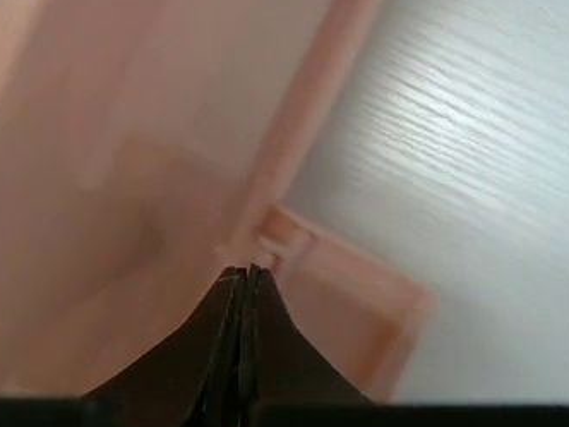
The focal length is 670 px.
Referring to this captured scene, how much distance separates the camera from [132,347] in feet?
0.97

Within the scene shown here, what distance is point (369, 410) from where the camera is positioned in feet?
0.11

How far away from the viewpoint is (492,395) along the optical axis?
27.6cm

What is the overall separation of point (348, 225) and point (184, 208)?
7.1 centimetres

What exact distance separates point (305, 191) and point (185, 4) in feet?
0.30

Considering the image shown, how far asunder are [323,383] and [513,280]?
0.21 metres

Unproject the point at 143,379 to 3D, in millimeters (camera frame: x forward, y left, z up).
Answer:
(85, 18, -21)

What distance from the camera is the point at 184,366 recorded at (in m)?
0.09

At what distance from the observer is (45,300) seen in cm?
29.2

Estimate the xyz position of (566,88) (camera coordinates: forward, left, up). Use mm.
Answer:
(264, -111, 49)

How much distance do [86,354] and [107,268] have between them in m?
0.04

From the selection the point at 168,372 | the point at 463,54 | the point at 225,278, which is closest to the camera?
the point at 168,372

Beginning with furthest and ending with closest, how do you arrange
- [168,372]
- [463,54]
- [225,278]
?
[463,54] > [225,278] > [168,372]

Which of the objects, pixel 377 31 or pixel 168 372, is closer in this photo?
pixel 168 372

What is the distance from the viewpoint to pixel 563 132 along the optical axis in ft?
0.87

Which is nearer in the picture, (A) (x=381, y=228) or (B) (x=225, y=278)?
(B) (x=225, y=278)

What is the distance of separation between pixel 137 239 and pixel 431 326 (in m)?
0.13

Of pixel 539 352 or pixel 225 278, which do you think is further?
pixel 539 352

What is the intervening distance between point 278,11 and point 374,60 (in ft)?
0.15

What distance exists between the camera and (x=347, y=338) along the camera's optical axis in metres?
0.28

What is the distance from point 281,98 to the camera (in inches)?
11.20

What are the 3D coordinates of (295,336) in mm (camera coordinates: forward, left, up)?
(103, -2, -19)

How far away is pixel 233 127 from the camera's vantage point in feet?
0.93
